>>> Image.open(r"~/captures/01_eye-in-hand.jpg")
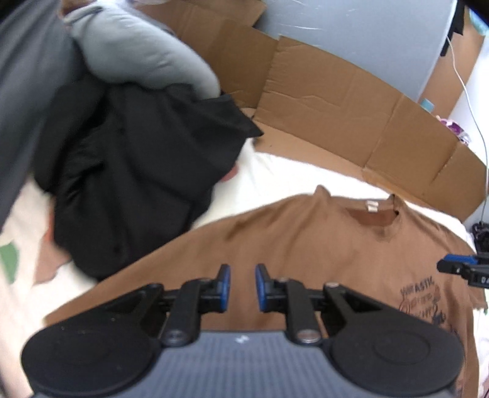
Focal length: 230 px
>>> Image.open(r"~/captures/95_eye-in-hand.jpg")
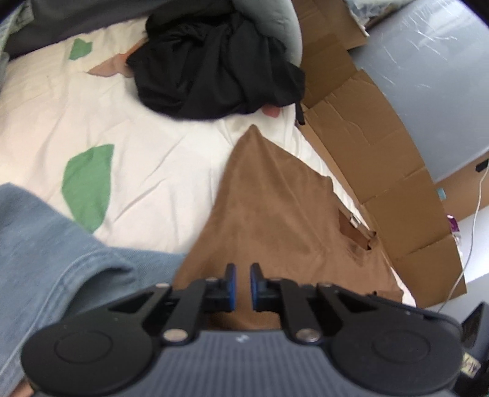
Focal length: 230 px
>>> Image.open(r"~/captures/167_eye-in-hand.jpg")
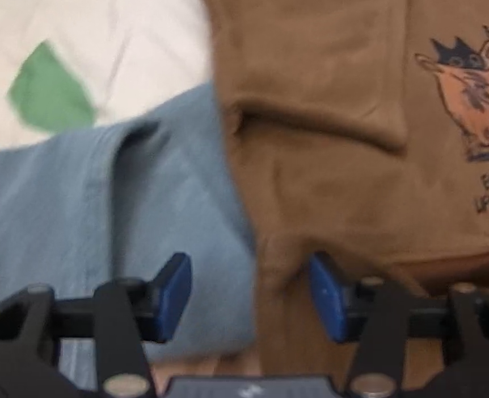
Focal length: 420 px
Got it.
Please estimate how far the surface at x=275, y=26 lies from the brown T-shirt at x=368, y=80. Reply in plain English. The real-world distance between the surface at x=275, y=26 and the brown T-shirt at x=368, y=80 is approximately 7.2 cm.
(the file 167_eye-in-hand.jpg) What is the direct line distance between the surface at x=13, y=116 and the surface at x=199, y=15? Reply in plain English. The distance from the surface at x=13, y=116 to the surface at x=199, y=15 is 13.8 cm.
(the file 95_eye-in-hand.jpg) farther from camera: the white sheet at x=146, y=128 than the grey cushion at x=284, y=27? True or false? false
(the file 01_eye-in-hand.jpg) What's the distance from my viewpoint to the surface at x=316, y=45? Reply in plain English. In camera coordinates, the surface at x=316, y=45 has a depth of 36.0 cm.
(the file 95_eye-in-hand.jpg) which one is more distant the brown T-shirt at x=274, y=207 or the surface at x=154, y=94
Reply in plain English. As for the brown T-shirt at x=274, y=207 and the surface at x=154, y=94, the farther away is the brown T-shirt at x=274, y=207.
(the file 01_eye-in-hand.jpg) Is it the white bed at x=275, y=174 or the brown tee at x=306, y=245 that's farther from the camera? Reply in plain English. Comparing how far the white bed at x=275, y=174 and the brown tee at x=306, y=245 are from the camera, the farther is the white bed.
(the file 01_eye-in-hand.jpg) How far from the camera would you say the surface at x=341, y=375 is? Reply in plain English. In camera coordinates, the surface at x=341, y=375 has a depth of 4.2 cm.
